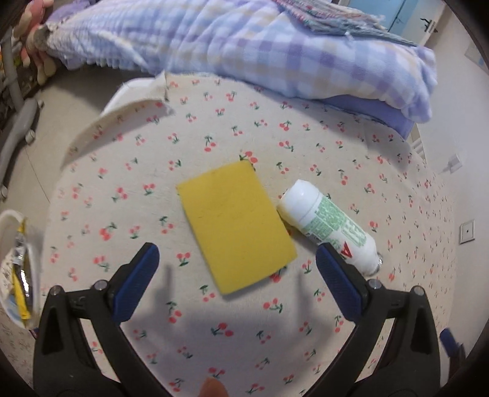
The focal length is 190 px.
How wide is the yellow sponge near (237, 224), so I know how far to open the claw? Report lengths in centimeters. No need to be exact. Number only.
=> 6
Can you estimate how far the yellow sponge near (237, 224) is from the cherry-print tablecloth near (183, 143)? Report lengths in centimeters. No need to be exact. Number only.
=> 10
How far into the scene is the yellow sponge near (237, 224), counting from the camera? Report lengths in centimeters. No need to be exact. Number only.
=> 12
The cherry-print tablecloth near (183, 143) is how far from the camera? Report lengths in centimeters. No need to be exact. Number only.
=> 18
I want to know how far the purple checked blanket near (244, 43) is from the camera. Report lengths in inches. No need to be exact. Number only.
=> 7
